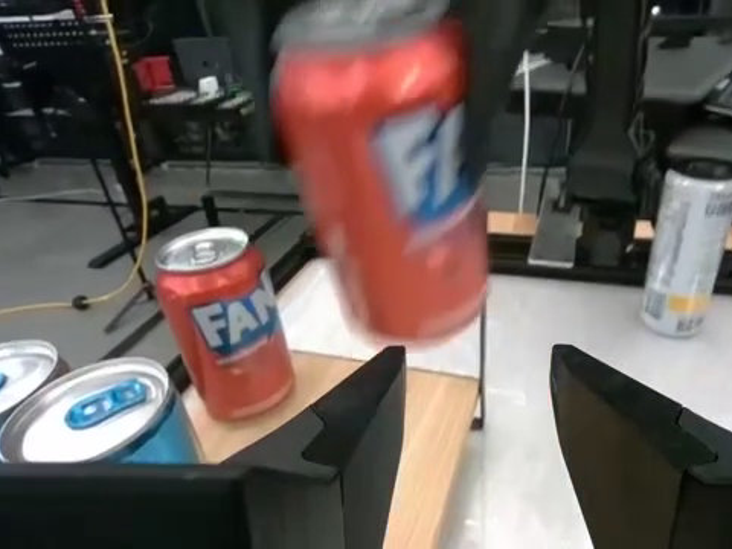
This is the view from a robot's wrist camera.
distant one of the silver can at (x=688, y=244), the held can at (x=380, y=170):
the silver can
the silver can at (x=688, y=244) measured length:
16 cm
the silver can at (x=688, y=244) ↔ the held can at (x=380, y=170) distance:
34 cm
